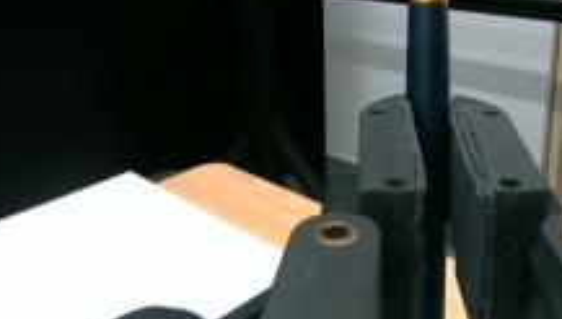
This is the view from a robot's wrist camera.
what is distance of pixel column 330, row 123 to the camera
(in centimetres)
Its depth is about 183.7 centimetres.

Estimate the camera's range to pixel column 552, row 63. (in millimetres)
Around 1205 millimetres.

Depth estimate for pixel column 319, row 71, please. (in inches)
Close to 65.6 inches.

